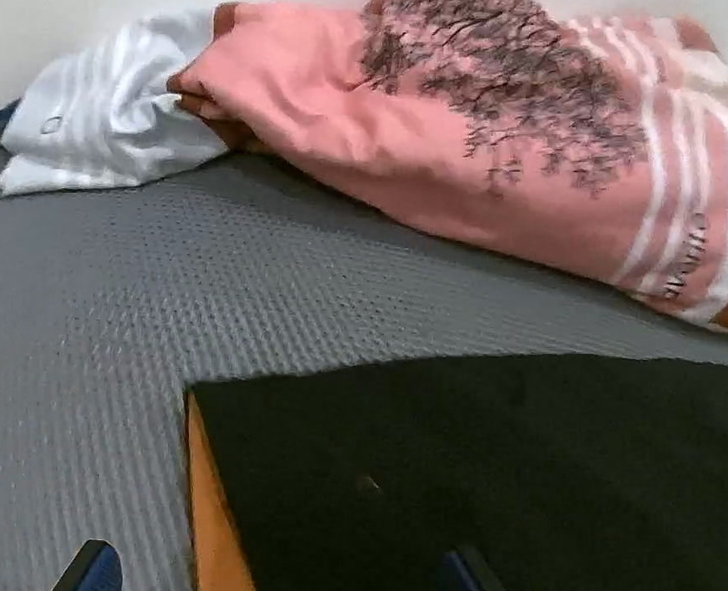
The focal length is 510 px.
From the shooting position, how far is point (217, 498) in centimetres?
15.9

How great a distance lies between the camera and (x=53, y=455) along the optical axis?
16.3 centimetres

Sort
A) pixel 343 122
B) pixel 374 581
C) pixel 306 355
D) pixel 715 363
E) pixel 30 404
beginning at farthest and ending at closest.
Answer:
pixel 715 363 → pixel 343 122 → pixel 306 355 → pixel 30 404 → pixel 374 581

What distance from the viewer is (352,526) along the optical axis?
16.0cm

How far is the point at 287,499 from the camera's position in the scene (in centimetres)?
16.2

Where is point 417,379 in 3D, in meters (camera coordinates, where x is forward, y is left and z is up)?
(0.220, -0.023, -0.035)

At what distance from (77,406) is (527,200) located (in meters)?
0.245

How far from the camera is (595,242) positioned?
28.6cm

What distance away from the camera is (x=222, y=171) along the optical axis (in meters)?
0.323

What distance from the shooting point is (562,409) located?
8.85 inches

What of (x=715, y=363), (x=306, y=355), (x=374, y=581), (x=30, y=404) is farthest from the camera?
(x=715, y=363)

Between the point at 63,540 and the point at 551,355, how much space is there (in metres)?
0.239

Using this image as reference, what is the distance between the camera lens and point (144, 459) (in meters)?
0.172

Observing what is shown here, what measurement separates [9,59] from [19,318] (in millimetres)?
290

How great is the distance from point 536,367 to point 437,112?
14.4 cm

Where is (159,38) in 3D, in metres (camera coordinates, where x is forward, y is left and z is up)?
(0.290, 0.122, 0.177)

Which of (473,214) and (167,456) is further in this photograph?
(473,214)

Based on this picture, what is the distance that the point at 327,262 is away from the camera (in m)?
0.275

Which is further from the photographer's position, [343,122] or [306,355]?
[343,122]

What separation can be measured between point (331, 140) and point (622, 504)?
22.6cm

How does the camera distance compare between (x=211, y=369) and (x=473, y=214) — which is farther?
(x=473, y=214)

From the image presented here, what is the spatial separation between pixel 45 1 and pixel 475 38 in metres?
0.324

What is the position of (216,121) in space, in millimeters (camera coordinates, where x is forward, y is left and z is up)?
(295, 85, 110)
